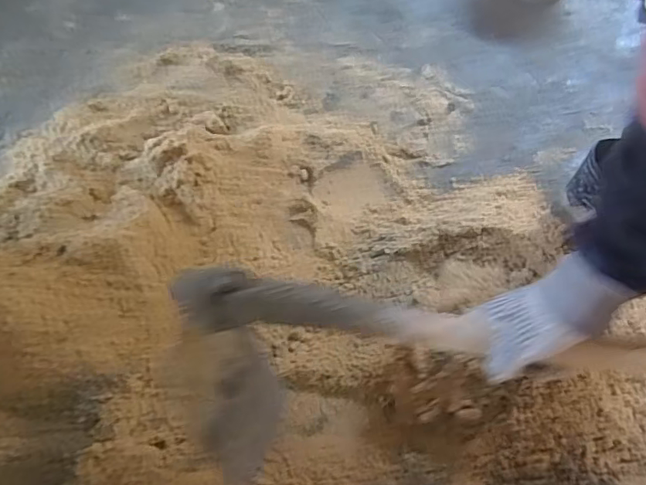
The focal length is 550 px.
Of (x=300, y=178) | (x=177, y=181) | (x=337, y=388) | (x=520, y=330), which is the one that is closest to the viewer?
(x=520, y=330)

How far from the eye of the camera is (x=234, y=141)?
115.5 centimetres

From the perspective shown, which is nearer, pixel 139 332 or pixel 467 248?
pixel 139 332

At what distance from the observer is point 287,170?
1175mm

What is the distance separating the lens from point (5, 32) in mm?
1577

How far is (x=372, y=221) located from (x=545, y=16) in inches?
30.39

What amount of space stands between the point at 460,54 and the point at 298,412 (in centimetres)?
94.3

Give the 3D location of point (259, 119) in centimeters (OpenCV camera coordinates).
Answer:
(-14.2, -28.4, 129.2)

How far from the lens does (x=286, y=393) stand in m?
0.971

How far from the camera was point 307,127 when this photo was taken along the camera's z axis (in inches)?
50.28

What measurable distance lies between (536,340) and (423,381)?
46.1 cm

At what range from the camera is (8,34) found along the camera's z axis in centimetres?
157.3

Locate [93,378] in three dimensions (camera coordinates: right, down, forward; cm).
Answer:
(-32.6, 19.5, 85.3)

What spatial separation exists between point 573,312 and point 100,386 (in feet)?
2.261

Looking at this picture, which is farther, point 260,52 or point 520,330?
point 260,52

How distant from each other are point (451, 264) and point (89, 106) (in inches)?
36.14

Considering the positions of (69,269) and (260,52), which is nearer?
(69,269)

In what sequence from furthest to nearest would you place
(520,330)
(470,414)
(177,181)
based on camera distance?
(177,181)
(470,414)
(520,330)

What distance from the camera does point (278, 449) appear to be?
0.929 m

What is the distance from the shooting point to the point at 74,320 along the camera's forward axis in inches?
34.18

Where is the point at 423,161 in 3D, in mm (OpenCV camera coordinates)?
(227, -184, 1226)

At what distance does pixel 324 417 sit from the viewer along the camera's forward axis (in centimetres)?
97.1

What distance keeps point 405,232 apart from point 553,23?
2.496 ft
